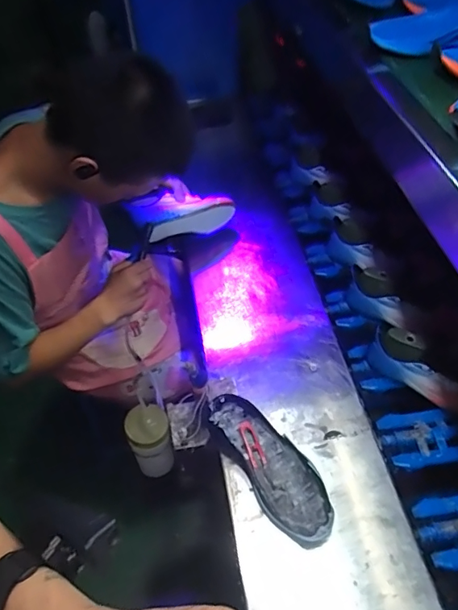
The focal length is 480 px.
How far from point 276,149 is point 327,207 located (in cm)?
29.2

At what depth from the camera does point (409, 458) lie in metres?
0.767

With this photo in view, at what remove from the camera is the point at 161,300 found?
1.158 m

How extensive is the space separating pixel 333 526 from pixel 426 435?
23.7cm

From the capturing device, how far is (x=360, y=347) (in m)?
0.896

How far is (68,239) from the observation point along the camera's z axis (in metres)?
0.905

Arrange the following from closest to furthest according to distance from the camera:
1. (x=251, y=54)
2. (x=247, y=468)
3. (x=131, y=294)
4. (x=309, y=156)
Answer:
(x=247, y=468) → (x=131, y=294) → (x=309, y=156) → (x=251, y=54)

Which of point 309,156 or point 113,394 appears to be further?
point 309,156

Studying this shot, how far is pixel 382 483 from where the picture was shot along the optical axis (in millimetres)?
706

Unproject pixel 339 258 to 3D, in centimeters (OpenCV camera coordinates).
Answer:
(23.1, -9.8, 103.2)

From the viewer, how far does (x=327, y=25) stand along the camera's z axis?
1.209 m

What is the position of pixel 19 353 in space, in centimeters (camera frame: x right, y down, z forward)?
(-36.2, 8.4, 82.5)

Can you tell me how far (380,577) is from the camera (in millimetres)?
626

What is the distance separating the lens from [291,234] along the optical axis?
1.056 m

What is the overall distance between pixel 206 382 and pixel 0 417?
122.5 centimetres

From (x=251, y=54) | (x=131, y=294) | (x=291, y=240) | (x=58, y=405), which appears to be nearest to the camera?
(x=131, y=294)

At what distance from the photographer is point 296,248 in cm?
102.5

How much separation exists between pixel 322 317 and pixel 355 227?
223 mm

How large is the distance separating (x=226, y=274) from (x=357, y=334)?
28.4 cm

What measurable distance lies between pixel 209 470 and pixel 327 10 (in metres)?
1.069

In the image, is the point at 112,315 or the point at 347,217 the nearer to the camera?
the point at 112,315

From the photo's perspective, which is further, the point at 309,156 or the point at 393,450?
the point at 309,156

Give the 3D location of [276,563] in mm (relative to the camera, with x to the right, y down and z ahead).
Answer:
(65, 350, 648)
